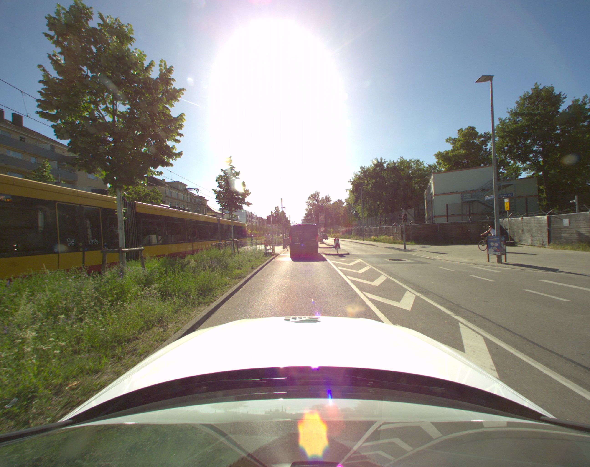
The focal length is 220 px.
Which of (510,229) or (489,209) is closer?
(510,229)

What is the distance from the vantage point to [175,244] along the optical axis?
13.2m

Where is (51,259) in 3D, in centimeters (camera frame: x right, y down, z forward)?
(-738, 81, 658)

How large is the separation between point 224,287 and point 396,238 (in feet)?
81.8

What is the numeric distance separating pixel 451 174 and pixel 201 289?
32409 millimetres

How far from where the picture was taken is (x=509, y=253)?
41.3 ft

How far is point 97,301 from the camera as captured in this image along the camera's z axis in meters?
3.97

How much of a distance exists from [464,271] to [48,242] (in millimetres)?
13788

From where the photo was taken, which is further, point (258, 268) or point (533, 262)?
point (533, 262)

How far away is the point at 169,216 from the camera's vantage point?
12.8 m

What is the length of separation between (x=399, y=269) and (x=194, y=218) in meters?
13.8

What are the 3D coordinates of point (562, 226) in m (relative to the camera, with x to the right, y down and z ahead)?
(16.54, -0.34, 13.88)

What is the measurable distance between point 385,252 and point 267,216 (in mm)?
10011

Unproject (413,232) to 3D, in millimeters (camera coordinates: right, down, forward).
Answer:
(12302, 6, 23815)

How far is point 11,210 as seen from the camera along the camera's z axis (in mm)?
5734

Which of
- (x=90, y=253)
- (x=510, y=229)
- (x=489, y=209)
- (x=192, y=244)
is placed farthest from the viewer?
(x=489, y=209)

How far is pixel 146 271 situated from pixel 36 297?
1.78 m

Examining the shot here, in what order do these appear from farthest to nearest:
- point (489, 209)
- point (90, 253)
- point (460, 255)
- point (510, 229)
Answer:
point (489, 209), point (510, 229), point (460, 255), point (90, 253)

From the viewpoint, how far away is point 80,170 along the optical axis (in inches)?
185

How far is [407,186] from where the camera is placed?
41.1 metres

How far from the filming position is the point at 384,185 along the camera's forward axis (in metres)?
41.2

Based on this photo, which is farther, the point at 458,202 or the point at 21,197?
the point at 458,202

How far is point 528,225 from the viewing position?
16.5 metres
